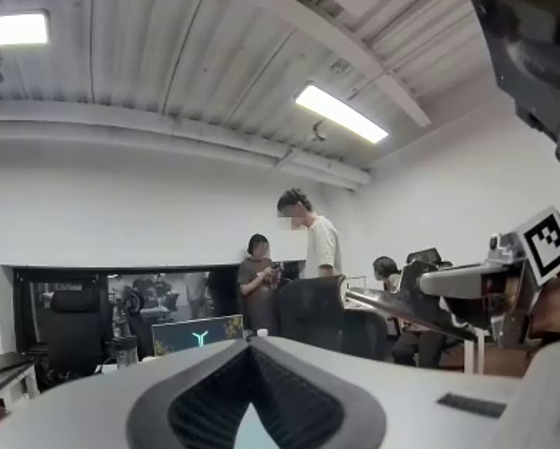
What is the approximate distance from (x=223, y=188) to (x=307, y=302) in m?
1.814

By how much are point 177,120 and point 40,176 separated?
53.11 inches

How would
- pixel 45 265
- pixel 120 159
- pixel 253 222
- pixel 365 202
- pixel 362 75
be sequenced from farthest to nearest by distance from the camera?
pixel 365 202
pixel 253 222
pixel 362 75
pixel 120 159
pixel 45 265

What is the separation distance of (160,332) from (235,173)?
2.069 meters

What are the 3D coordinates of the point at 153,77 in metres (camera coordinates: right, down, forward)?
(-0.977, -1.250, 1.399)

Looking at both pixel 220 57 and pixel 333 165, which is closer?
pixel 220 57

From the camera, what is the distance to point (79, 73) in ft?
3.403

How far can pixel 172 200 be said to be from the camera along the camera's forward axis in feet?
6.251

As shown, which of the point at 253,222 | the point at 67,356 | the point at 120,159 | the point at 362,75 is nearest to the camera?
the point at 67,356

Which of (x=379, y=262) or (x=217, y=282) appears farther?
(x=217, y=282)

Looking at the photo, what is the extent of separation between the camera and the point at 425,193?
2491 mm

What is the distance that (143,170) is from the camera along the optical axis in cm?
177.5

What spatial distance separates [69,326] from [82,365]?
0.959 ft

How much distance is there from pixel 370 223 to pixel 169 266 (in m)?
2.587

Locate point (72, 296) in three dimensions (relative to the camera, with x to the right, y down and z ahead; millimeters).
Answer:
(-1453, 515, 1035)

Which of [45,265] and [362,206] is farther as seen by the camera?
[362,206]

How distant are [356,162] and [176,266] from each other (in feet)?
8.993

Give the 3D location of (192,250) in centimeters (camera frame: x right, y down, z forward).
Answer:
(-83.9, 25.5, 194.1)

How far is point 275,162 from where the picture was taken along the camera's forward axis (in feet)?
7.372

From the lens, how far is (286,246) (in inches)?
105.11

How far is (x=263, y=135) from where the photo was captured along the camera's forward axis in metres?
2.483

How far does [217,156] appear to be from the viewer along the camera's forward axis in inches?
75.10

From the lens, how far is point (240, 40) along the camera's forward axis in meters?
1.344
